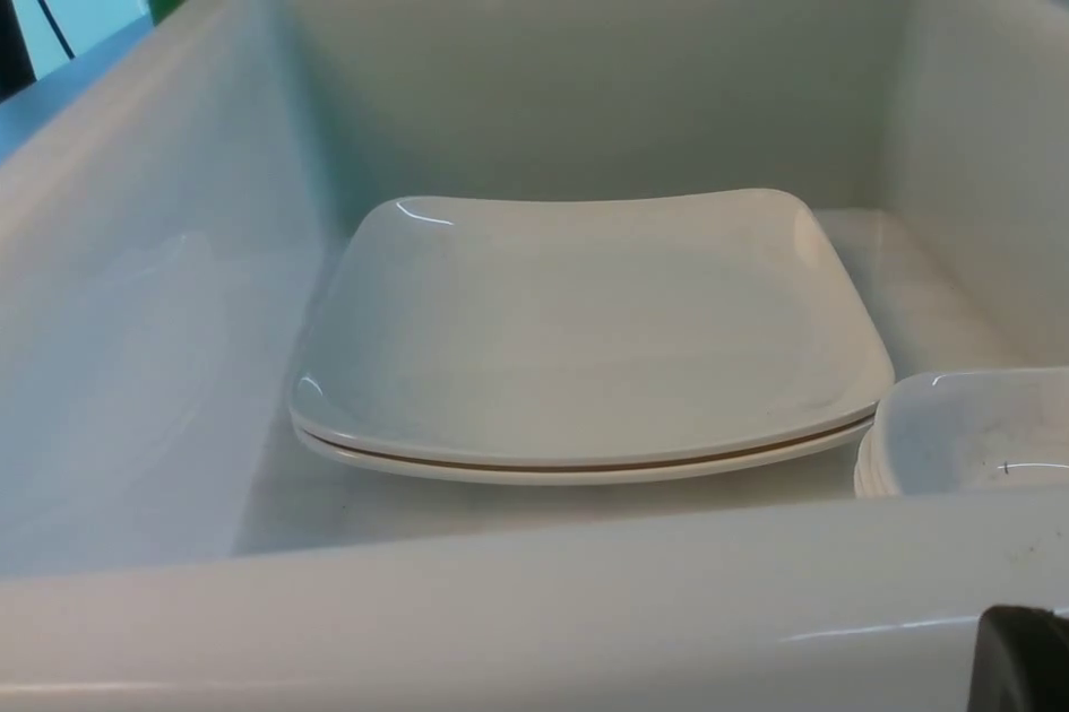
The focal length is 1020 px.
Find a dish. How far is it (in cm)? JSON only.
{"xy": [618, 331], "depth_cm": 46.3}
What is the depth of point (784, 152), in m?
0.594
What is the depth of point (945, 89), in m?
0.530
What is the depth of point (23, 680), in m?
0.131
